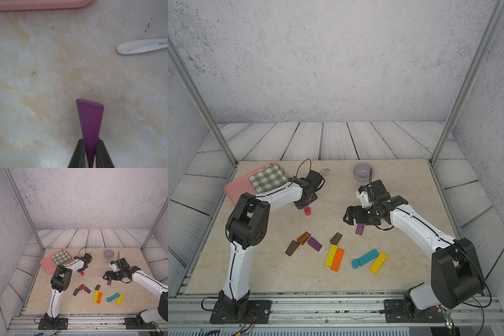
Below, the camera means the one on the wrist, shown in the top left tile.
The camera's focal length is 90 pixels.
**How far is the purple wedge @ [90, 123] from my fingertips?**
2.2cm.

